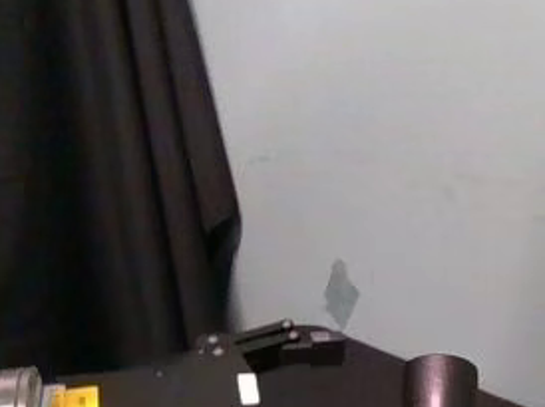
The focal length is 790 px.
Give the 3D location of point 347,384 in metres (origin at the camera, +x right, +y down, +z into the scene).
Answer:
(0.066, 0.161, 0.685)

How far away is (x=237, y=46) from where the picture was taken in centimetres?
92.9

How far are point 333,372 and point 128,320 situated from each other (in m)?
0.357

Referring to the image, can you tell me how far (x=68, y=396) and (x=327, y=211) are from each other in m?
0.481

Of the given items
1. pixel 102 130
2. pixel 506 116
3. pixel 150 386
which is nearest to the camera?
pixel 150 386

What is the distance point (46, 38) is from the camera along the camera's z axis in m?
0.973

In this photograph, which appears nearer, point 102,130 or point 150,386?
point 150,386

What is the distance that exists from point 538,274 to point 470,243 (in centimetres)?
7.7

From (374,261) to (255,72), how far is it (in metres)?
0.274

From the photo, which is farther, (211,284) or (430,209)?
(211,284)

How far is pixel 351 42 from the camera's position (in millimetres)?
731

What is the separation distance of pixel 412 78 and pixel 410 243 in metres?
0.147

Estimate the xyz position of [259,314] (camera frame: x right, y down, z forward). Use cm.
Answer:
(-1.4, 14.2, 100.0)

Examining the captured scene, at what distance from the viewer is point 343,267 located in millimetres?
807

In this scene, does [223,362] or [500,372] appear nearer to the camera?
[223,362]

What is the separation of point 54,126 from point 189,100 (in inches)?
6.23

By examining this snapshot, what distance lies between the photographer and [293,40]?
2.687 ft

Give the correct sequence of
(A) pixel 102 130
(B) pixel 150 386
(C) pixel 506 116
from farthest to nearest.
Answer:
1. (A) pixel 102 130
2. (C) pixel 506 116
3. (B) pixel 150 386

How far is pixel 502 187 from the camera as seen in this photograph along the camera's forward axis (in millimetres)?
587

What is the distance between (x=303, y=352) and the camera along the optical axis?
0.396 m

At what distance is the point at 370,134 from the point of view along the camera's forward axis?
72.8 centimetres

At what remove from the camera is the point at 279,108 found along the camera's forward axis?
866mm

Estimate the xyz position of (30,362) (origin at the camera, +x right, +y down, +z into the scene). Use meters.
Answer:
(-0.283, 0.191, 0.974)
